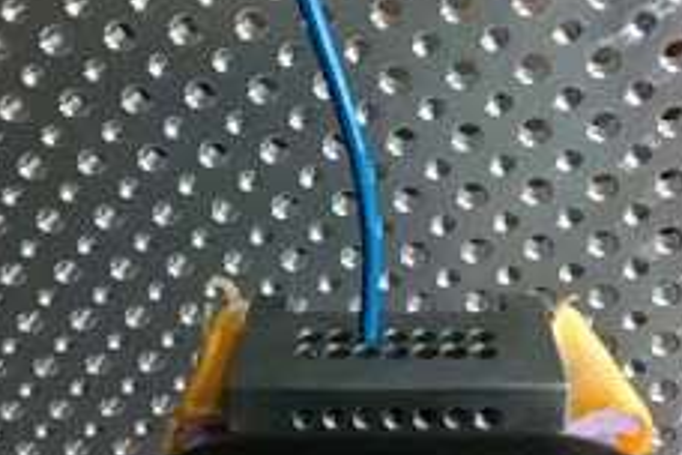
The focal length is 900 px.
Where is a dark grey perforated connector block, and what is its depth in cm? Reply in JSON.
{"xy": [459, 375], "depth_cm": 10.2}
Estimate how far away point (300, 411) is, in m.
0.102
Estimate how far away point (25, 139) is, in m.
0.287
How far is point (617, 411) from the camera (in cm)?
11.4
